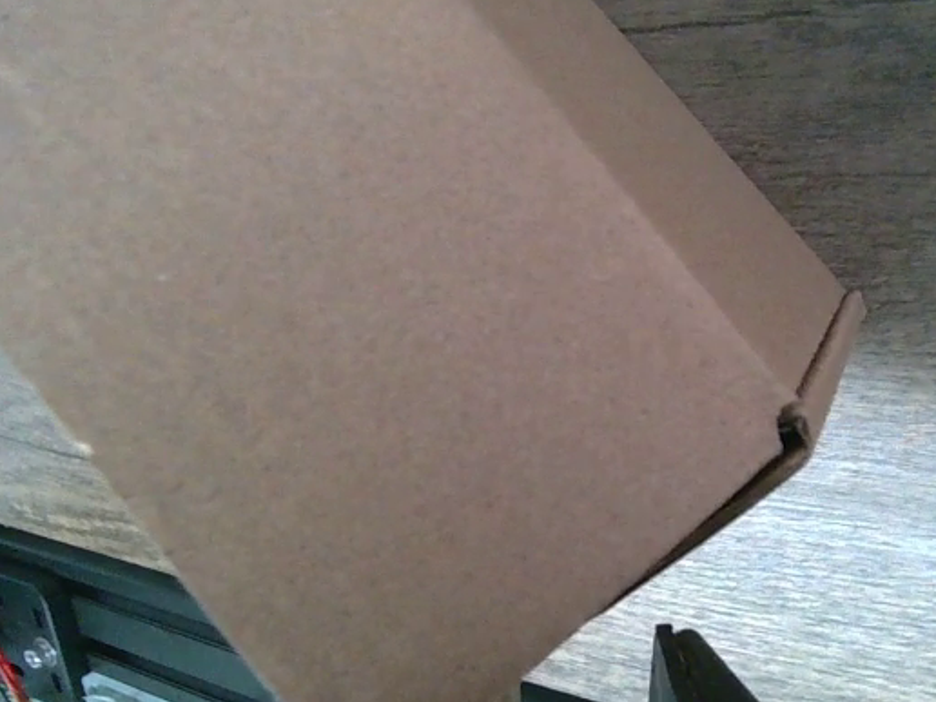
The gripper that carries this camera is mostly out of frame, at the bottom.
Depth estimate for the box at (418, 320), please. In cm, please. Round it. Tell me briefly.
6 cm or so.
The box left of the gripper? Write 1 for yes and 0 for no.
1
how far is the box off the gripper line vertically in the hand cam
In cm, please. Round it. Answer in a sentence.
I'd say 5 cm up.
